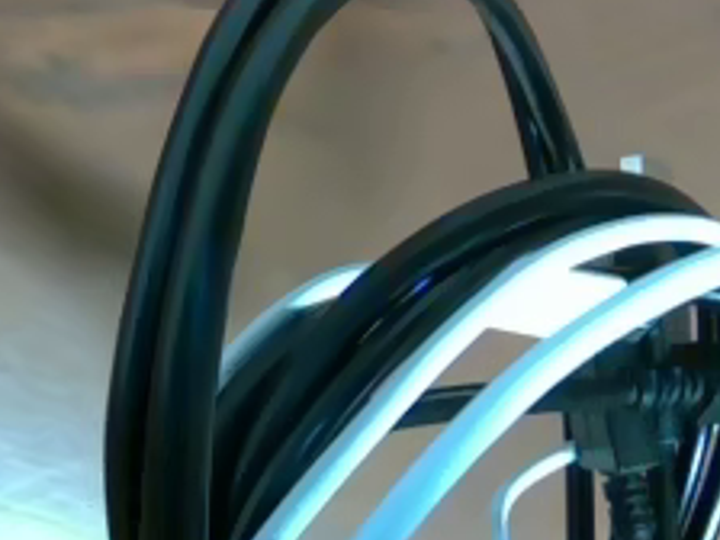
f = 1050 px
### For pixel (30, 30) and pixel (213, 168), which is farther from the camera?
Pixel (30, 30)

### depth from camera for pixel (618, 406)
Use meters. Round it.
0.15 m

### Find the distance between pixel (358, 400) and pixel (361, 303). Use meters. Round it.
0.01 m

### Compare the depth of pixel (361, 303) and pixel (136, 213); which is closer to the camera?
Pixel (361, 303)

### which is deeper pixel (358, 400) or pixel (72, 445)
Pixel (72, 445)

### Estimate the distance that separates pixel (618, 406) and pixel (30, 30). Use meters. Round it.
0.15 m

### Checking: how far is pixel (136, 213) from pixel (72, 445) in meters? Round it.
0.06 m

